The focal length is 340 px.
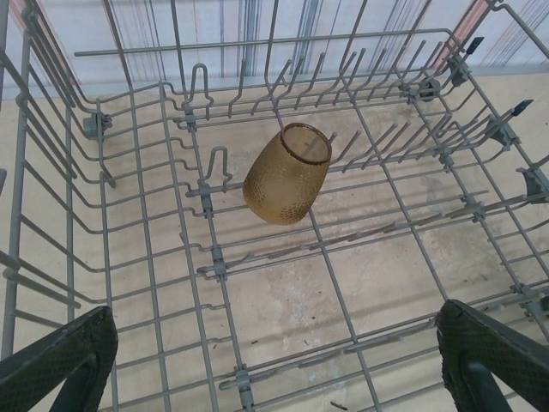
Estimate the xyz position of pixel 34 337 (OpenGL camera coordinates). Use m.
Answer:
(-0.222, -0.126, -0.311)

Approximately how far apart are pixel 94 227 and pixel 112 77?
0.241m

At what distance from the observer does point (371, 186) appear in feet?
1.429

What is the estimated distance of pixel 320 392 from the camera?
0.318m

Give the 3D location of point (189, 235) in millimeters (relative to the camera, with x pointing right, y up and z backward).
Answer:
(-92, -36, -374)

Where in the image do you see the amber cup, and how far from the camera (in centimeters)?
(287, 174), 29.1 centimeters

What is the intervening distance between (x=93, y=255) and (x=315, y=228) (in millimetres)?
237

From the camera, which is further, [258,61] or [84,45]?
[258,61]

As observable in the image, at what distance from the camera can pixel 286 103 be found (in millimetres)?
483

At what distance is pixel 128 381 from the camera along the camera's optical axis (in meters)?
0.302

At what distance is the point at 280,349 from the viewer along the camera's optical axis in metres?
0.331

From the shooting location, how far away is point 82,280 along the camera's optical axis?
0.339m

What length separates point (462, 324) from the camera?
0.082m

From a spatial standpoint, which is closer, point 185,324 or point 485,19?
point 185,324

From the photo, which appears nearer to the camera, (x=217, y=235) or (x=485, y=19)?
(x=217, y=235)

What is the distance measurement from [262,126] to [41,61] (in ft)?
0.840

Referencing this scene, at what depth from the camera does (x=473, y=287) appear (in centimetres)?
38.7

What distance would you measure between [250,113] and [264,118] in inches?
1.02
